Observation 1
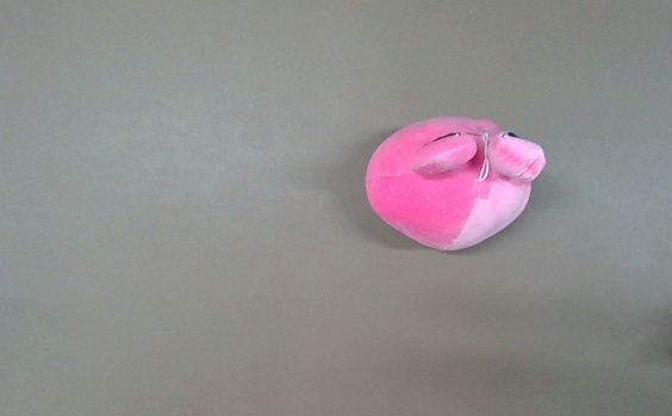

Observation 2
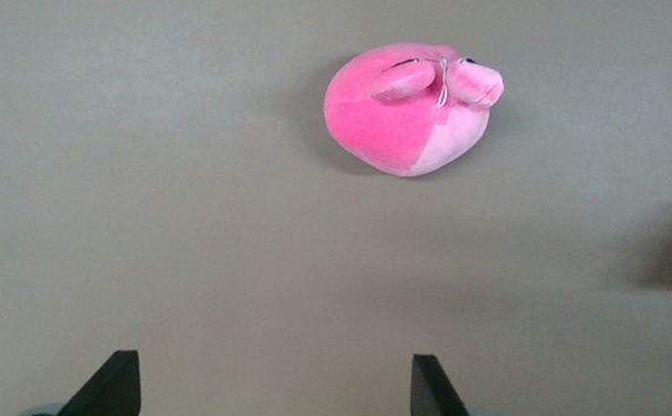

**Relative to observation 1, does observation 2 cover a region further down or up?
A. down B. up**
A. down

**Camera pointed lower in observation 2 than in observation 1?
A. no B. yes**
B. yes

